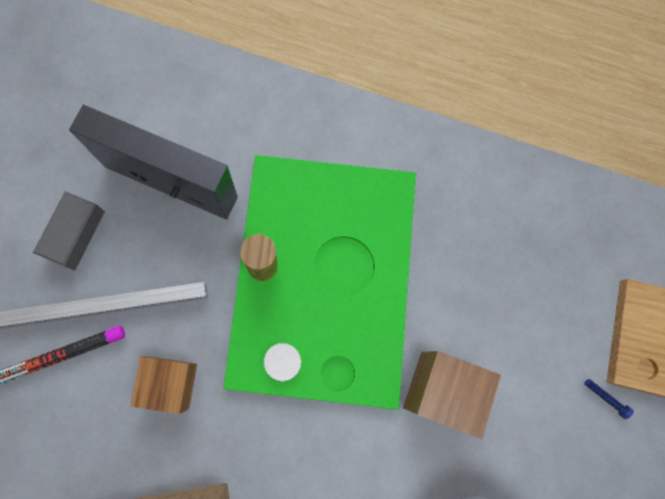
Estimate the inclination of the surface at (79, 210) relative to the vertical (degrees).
89
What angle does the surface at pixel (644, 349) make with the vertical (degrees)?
90
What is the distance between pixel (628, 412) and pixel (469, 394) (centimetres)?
12.9
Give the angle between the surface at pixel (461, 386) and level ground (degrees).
0
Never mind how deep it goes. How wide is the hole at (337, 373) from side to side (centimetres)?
2.5
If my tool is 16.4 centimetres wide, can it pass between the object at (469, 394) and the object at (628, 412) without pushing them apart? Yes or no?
no
